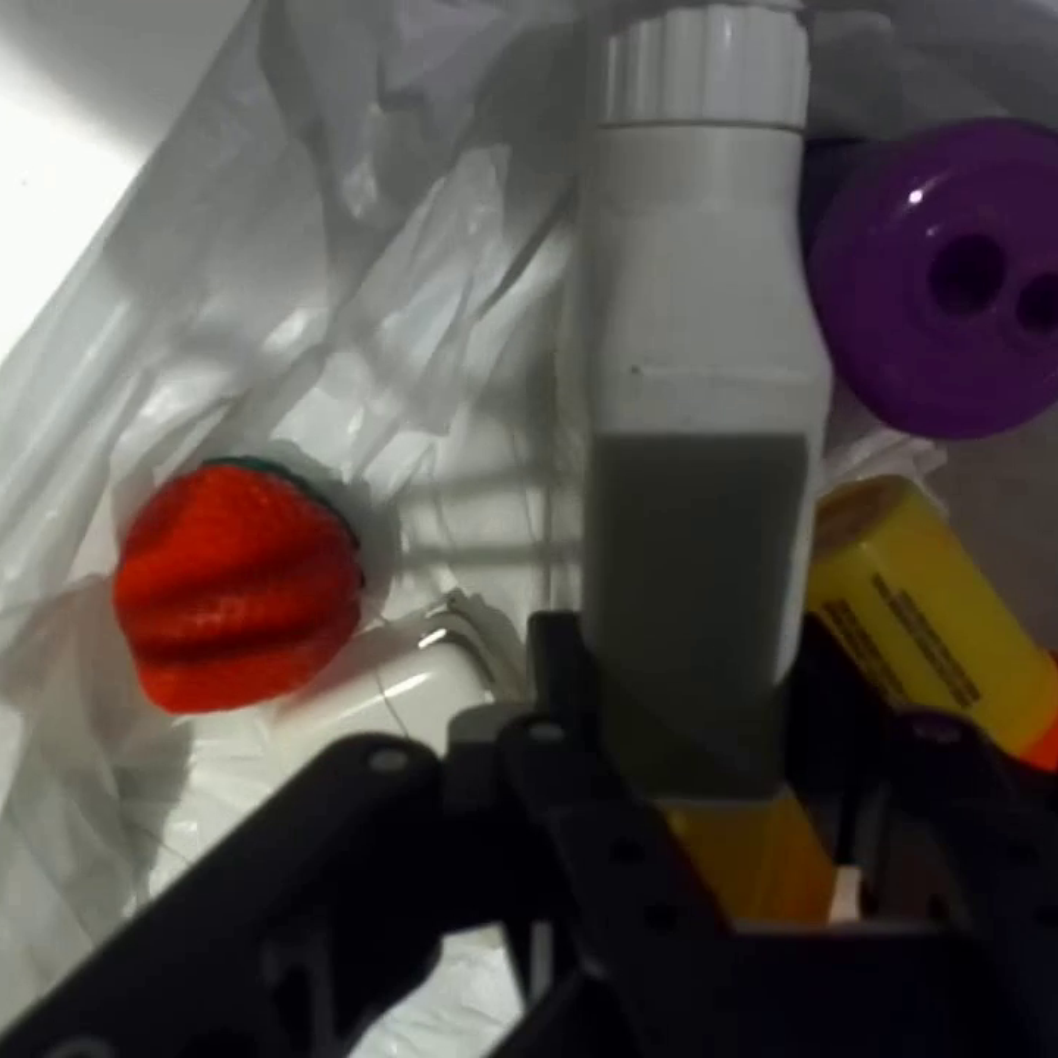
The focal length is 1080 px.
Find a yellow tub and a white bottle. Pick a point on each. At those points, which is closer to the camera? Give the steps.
Yellow tub: pixel (913, 625), depth ~ 18.1 cm
White bottle: pixel (700, 338), depth ~ 13.2 cm
Compare the depths: 13.2 < 18.1
Closer to the camera: white bottle
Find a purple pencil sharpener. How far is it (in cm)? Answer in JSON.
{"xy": [972, 316], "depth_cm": 14.5}
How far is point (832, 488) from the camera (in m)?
0.21
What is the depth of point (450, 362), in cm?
19.9
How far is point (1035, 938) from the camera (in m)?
0.09
